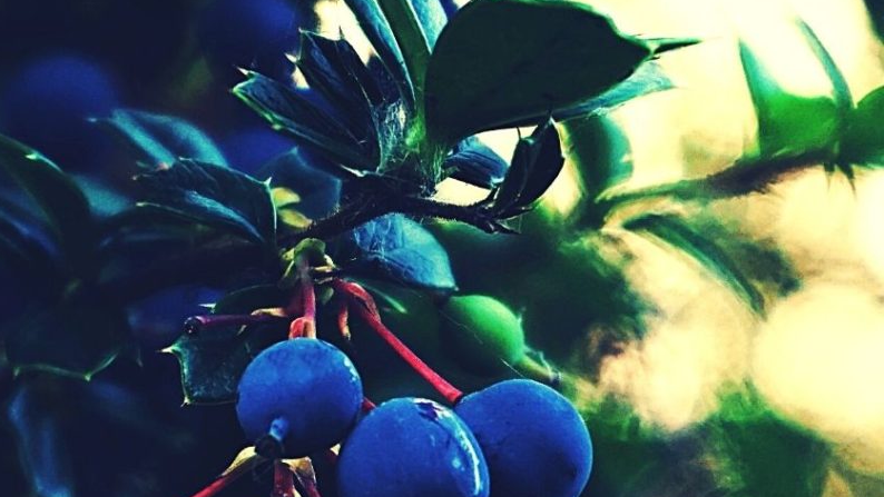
> From this vantage point, how far off is the spiny holly-like leaf at (522, 63)?
4.0 in
> please estimate depth for the red stem at (394, 341)
4.8 in
> What's the biggest dimension of the red stem at (394, 341)?
0.4 in
